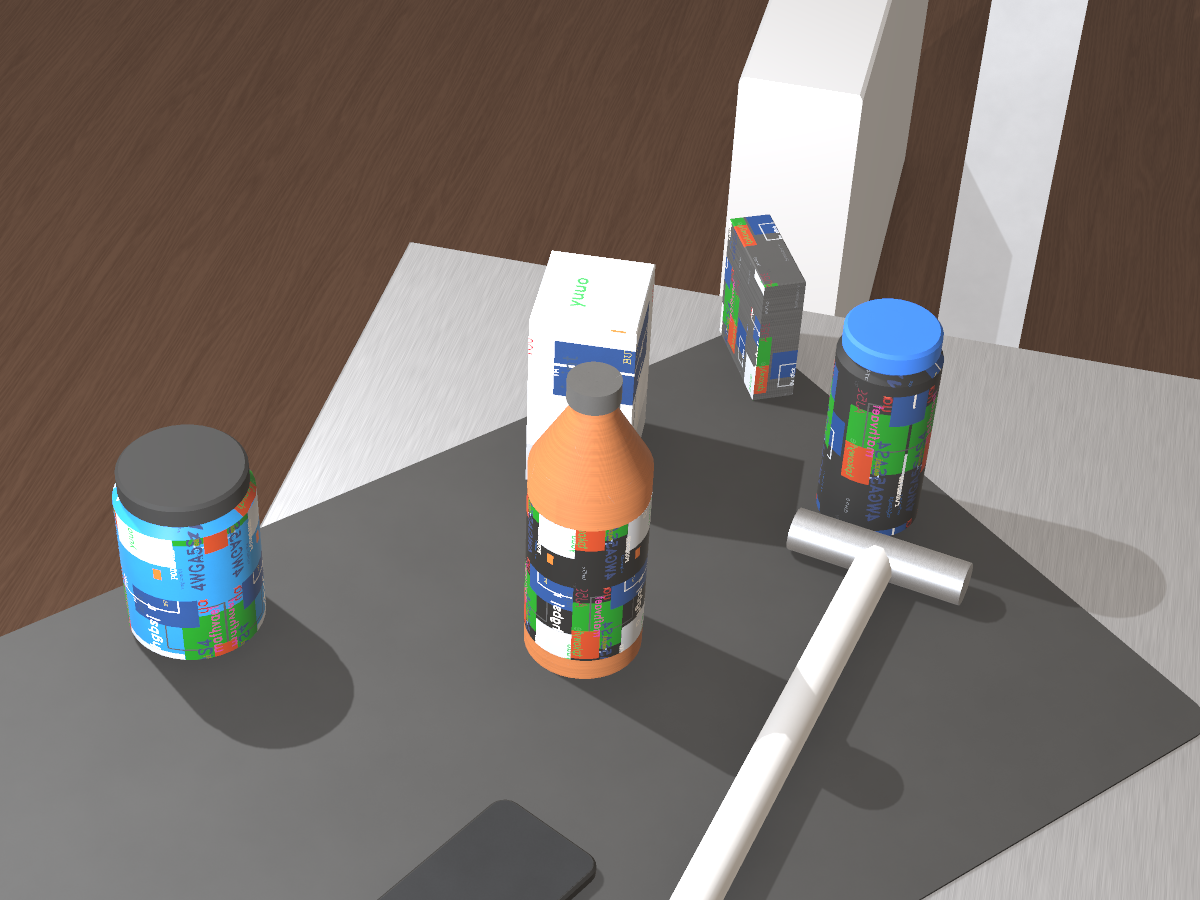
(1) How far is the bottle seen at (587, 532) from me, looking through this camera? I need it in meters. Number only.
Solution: 1.24
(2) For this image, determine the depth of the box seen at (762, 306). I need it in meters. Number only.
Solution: 1.46
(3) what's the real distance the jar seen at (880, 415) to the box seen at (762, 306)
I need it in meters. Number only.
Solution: 0.15
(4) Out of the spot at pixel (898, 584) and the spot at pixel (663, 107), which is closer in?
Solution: spot at pixel (898, 584)
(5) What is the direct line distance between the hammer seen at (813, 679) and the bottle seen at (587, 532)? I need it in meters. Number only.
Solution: 0.16
